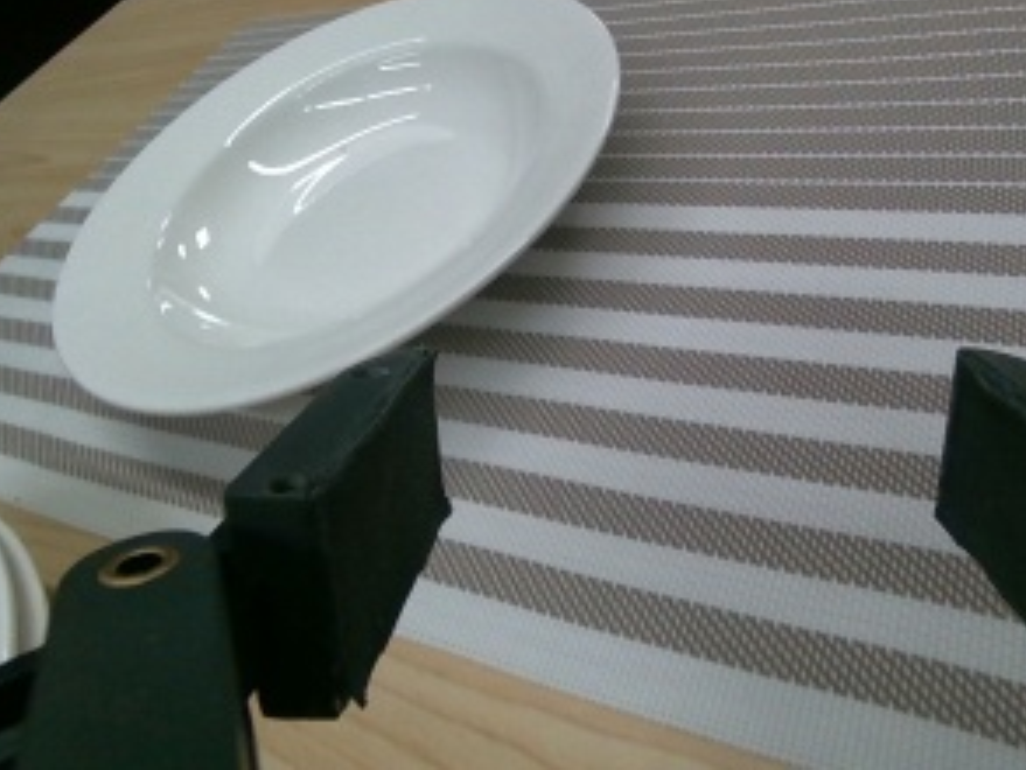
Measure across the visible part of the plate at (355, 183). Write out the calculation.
Real size ≈ 20.3 cm
Edge pixels: (72, 373), (599, 21)
Size in pixels = √((599 - 72)² + (373 - 21)²) = 634 px
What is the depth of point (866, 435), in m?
0.18
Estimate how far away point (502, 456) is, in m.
0.21
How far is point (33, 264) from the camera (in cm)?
36.2
